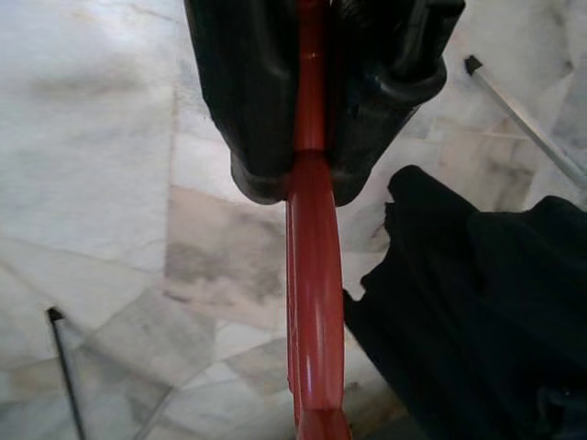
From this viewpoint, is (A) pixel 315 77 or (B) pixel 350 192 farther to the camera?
(B) pixel 350 192

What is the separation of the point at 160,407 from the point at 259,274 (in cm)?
52.3

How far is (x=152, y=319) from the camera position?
34.80 inches

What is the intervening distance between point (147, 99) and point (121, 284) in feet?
1.374

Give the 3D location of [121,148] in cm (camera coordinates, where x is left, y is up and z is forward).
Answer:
(32.0, 14.2, 68.6)

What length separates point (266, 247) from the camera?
0.843m

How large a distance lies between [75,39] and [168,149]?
0.223 metres

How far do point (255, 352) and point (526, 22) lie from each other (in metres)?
1.014

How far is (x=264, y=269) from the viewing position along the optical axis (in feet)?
2.863

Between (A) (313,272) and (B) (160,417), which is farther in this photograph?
(B) (160,417)

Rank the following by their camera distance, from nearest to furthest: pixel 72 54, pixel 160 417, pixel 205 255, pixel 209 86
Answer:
pixel 209 86
pixel 72 54
pixel 205 255
pixel 160 417

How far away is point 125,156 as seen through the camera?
695 mm

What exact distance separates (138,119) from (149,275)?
1.146 ft

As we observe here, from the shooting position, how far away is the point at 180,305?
2.890 feet

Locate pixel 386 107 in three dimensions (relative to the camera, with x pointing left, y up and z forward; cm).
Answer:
(-1.6, 1.9, 6.1)

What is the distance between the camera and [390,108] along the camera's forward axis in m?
0.060

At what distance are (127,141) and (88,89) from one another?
0.344 feet

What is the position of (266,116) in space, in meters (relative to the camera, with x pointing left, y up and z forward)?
(0.004, 0.019, 0.064)

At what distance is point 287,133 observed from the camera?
2.67 inches

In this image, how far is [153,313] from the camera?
0.876m

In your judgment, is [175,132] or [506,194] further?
[506,194]

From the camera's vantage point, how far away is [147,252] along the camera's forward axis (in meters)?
0.802

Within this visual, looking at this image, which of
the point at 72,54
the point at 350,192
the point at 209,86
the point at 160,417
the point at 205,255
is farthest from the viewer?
the point at 160,417
